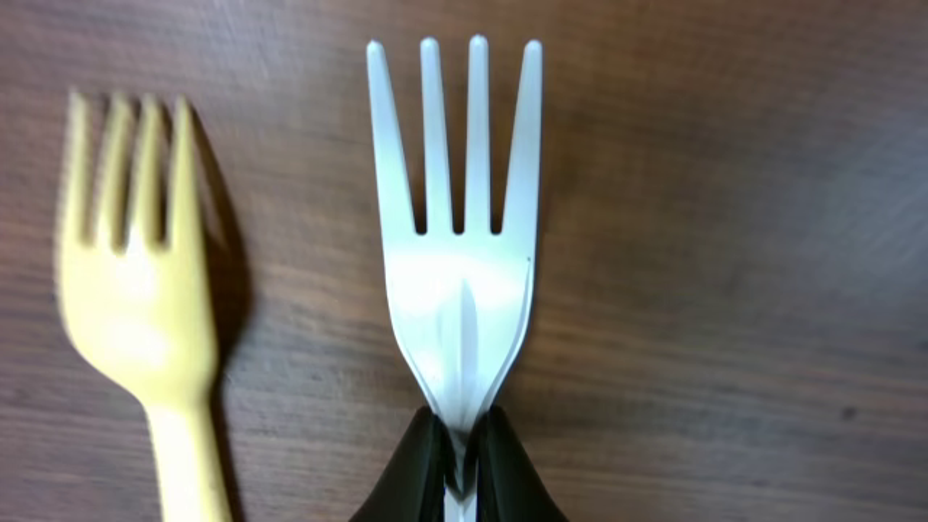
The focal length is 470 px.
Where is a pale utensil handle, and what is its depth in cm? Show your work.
Pixel: (192, 486)
Edge pixels: (156, 468), (218, 459)
Apparent size = √((218 - 156)² + (468 - 459)²) = 63 px
Actual size ≈ 1.3 cm
Distance = focal length · actual size / apparent size = 470 · 1.3 / 63 = 9.7 cm
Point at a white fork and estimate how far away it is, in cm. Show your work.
Pixel: (458, 274)
Edge pixels: (386, 279), (532, 279)
Apparent size = 532 - 386 = 146 px
Actual size ≈ 2.7 cm
Distance = focal length · actual size / apparent size = 470 · 2.7 / 146 = 8.7 cm
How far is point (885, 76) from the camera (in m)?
0.078
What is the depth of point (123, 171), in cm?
8.0
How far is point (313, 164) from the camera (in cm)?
8.4
